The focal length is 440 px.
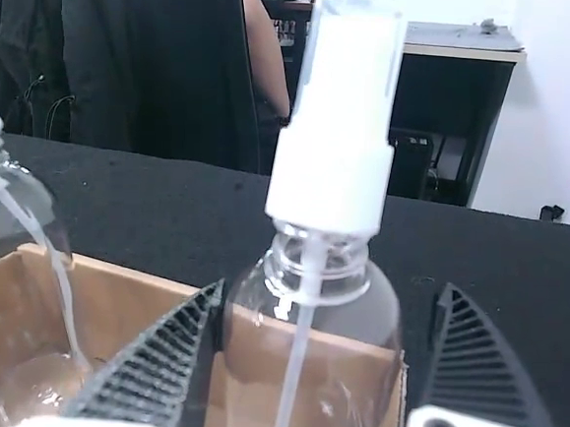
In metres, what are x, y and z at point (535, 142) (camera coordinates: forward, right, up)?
(1.471, 0.827, 0.236)

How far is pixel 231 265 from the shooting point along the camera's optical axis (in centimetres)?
24.6

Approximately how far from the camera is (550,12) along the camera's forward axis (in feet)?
4.588

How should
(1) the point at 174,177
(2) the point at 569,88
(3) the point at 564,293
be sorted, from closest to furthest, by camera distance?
(3) the point at 564,293, (1) the point at 174,177, (2) the point at 569,88

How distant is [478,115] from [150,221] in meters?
1.556

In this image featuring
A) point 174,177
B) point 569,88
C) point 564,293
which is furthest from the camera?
point 569,88

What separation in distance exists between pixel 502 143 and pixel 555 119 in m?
0.167

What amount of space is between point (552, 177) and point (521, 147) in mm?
145

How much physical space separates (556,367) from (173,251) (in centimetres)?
20.0

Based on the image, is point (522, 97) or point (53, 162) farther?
point (522, 97)

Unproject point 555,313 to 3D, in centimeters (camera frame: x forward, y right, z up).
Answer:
(22.8, 13.9, -5.1)

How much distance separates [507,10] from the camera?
64.61 inches

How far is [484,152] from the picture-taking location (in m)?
1.582

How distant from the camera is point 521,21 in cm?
146.6

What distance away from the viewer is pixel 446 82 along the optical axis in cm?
158.4

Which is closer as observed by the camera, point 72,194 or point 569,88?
point 72,194

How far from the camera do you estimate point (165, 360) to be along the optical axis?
0.308 ft

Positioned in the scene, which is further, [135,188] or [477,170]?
[477,170]

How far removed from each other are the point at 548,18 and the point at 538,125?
33.3 centimetres

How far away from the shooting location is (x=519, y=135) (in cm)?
148.5

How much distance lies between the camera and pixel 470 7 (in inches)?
66.41

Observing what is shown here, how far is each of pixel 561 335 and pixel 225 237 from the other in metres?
0.184

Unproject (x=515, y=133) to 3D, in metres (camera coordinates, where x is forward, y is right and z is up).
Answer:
(1.488, 0.770, 0.268)
